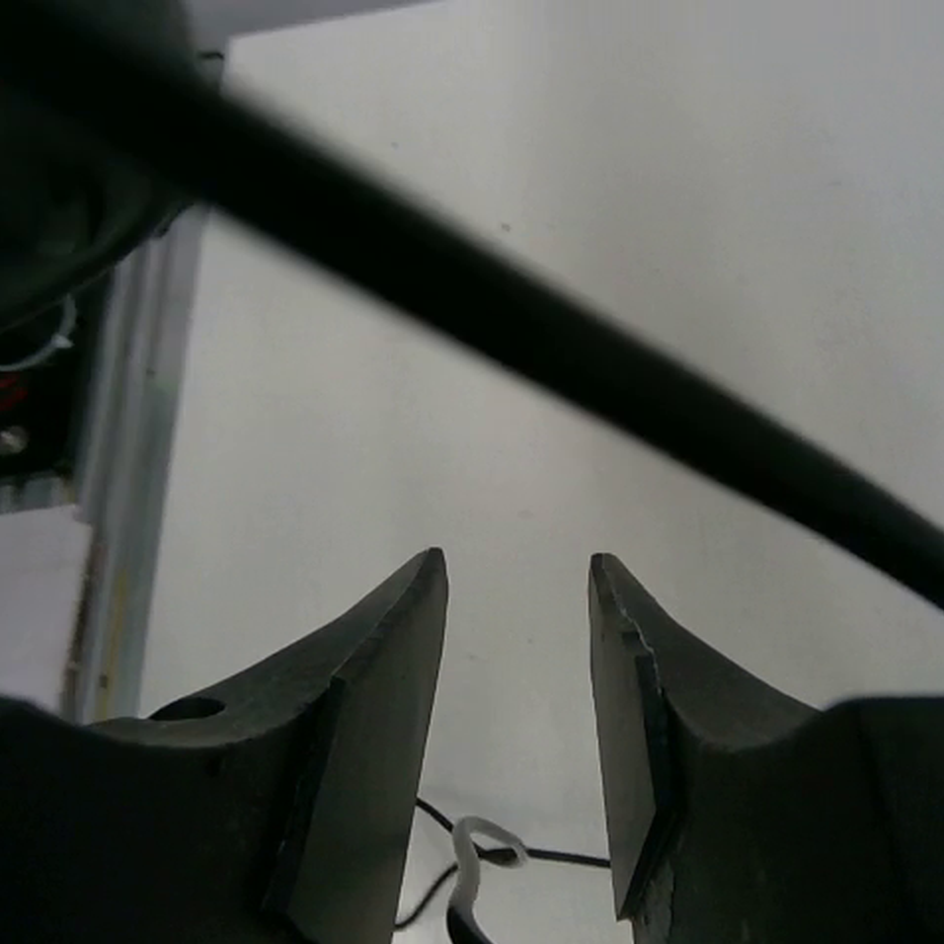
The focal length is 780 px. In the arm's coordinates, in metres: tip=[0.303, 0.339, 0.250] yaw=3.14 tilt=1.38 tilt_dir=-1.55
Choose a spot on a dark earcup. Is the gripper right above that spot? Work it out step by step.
Dark earcup: at (28, 208)
Spot straight below the gripper: (576, 757)
Gap right in the image: about -0.051 m
Gap up in the image: about 0.018 m
Image right, in the arm's axes = (cos(yaw), sin(yaw)) = (cos(3.14), sin(3.14)) = (-1.000, 0.002)
Image up, in the arm's axes = (-sin(yaw), cos(yaw)) = (-0.002, -1.000)
Move = gap right * image right + gap up * image up = -0.051 * (-1.000, 0.002) + 0.018 * (-0.002, -1.000) = (0.051, -0.018) m
Goal = tip + move = (0.303, 0.339) + (0.051, -0.018) = (0.354, 0.321) m
Length of the move = sqrt(0.051^2 + (-0.018)^2) = 0.054 m
Lined up (within 0.02 m)? 0.054 >= 0.02, so no
